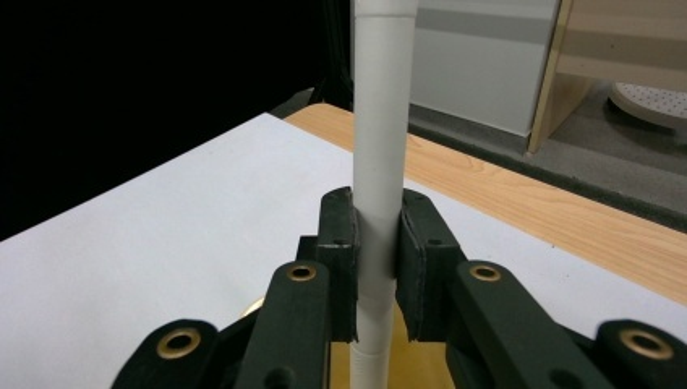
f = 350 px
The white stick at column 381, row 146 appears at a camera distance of 0.084 m.
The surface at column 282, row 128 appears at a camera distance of 0.472 m.
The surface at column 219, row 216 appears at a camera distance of 0.352 m.
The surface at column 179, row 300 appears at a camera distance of 0.278 m.
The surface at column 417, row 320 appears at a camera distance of 0.078 m.
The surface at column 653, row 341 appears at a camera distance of 0.055 m.
